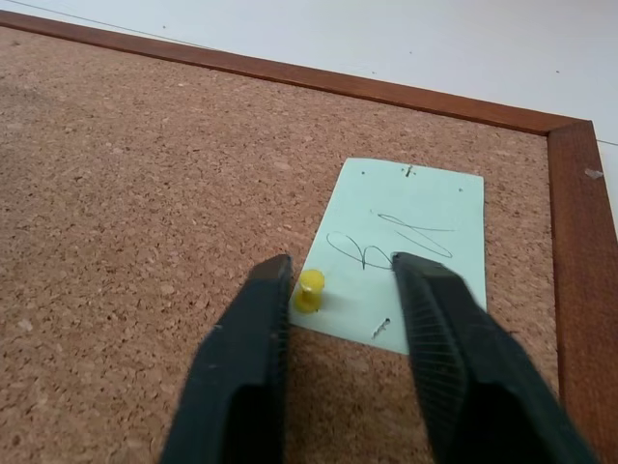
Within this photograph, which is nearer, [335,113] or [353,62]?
[335,113]

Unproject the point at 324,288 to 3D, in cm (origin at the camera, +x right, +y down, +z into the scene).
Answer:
(0.6, 1.6, 10.6)

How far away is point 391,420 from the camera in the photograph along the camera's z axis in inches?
3.26

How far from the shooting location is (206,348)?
6.4cm

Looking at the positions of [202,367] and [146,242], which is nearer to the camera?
[202,367]

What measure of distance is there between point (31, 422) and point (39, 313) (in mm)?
29

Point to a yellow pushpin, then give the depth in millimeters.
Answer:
(309,288), 91 millimeters

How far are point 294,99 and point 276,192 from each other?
0.068 metres

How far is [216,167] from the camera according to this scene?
0.467 ft

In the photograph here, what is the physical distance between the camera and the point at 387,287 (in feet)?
0.349

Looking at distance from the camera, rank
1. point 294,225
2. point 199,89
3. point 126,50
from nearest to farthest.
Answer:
1. point 294,225
2. point 199,89
3. point 126,50

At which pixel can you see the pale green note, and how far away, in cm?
(410, 227), 12.2 cm

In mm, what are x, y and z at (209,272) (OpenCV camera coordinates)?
(-28, 11, 109)

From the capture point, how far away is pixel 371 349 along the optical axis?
0.307 feet

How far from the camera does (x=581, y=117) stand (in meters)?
0.195

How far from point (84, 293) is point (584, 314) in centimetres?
13.5

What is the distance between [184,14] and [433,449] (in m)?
0.327

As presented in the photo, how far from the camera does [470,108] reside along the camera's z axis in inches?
6.80

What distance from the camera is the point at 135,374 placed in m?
0.088
